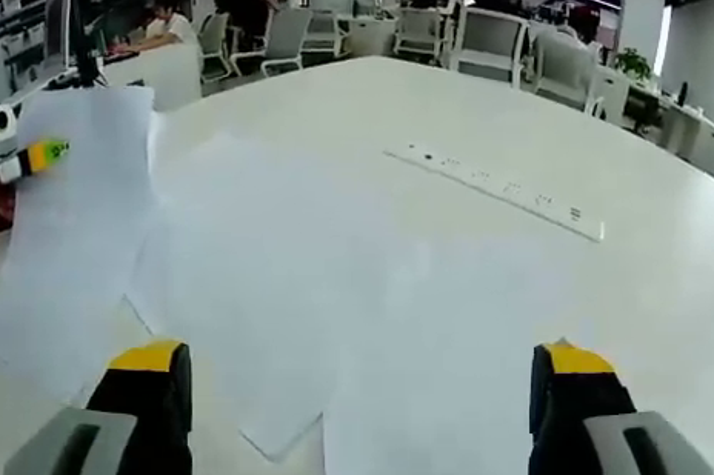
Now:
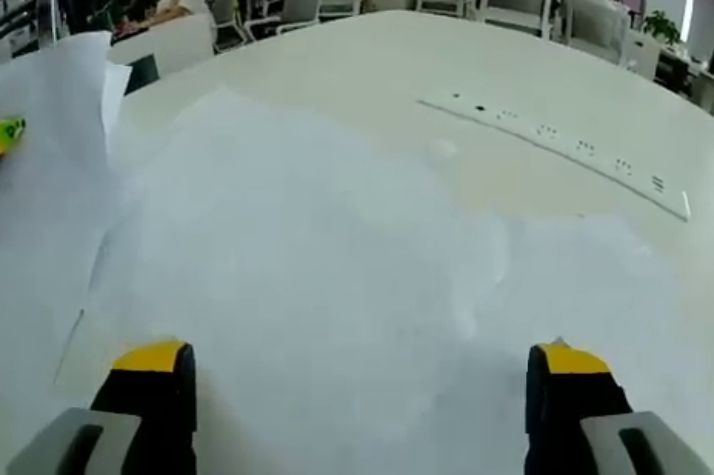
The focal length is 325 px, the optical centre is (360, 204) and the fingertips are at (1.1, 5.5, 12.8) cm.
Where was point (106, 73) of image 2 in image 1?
[151, 119]
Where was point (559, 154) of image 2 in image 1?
[491, 195]
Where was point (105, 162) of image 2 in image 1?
[145, 191]
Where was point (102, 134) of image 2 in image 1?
[145, 168]
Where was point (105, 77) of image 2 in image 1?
[150, 123]
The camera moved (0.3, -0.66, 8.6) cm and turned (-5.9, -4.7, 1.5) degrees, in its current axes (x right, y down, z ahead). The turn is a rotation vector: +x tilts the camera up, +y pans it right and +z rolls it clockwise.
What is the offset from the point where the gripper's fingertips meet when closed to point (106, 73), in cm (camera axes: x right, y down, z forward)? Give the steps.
Same point in image 1: (151, 119)
Lens distortion: too large to triangulate
Depth ≈ 15.0 cm
Right of the camera ≈ -16.5 cm
Down from the camera ≈ -8.6 cm
Offset = (right, down, depth) − fingertips = (-16.5, -8.6, 15.0) − (1.1, 5.5, 12.8) = (-17.6, -14.1, 2.2) cm
Would closing now pinch that exact spot? no
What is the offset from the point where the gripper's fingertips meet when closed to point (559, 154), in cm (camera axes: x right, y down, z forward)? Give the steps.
Same point in image 1: (491, 195)
Lens distortion: too large to triangulate
Depth ≈ 23.8 cm
Right of the camera ≈ 17.0 cm
Down from the camera ≈ -4.3 cm
Offset = (right, down, depth) − fingertips = (17.0, -4.3, 23.8) − (1.1, 5.5, 12.8) = (15.9, -9.8, 11.0) cm
Would closing now pinch that exact spot? no
